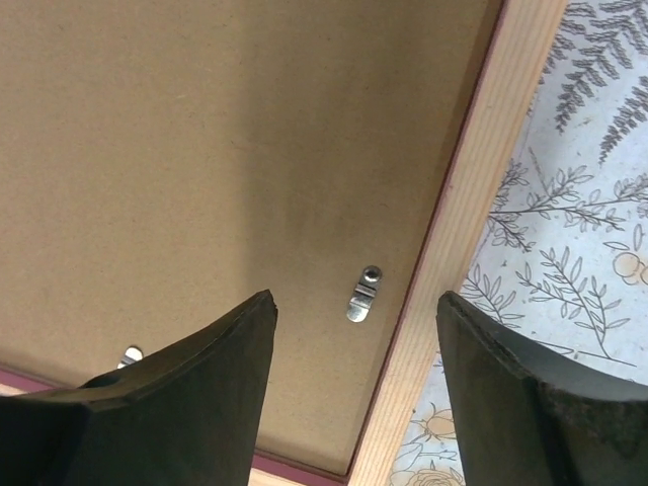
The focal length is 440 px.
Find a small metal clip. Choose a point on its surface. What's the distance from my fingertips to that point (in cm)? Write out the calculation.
Where the fingertips would meet: pixel (355, 302), depth ≈ 14.9 cm
Small metal clip: pixel (363, 294), depth ≈ 16.8 cm
Ahead = object depth - fingertip depth = 16.8 - 14.9 = 1.9 cm
Right of the fingertips ≈ 0.3 cm
Down from the fingertips ≈ -0.1 cm
Distance = sqrt(ahead^2 + right^2 + down^2) = sqrt(1.9^2 + 0.3^2 + (-0.1)^2) = 1.9 cm
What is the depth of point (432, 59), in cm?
14.1
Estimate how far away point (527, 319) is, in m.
0.17
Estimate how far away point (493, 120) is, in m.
0.13
